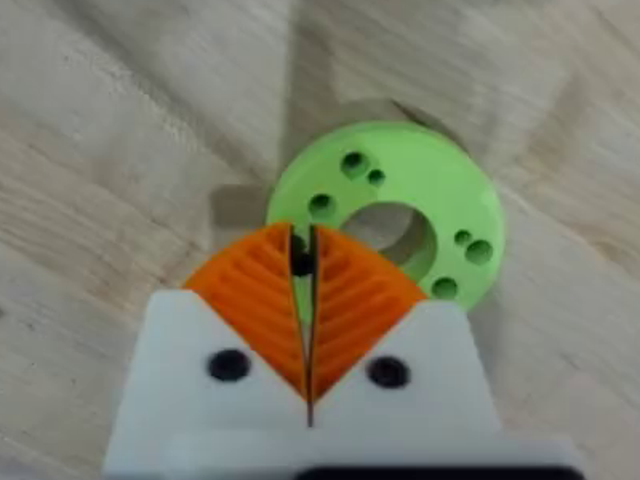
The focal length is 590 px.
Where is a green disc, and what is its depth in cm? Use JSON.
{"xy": [378, 162], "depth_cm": 20.1}
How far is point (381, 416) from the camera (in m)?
0.121
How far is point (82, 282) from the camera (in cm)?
24.1
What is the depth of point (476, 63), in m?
0.209
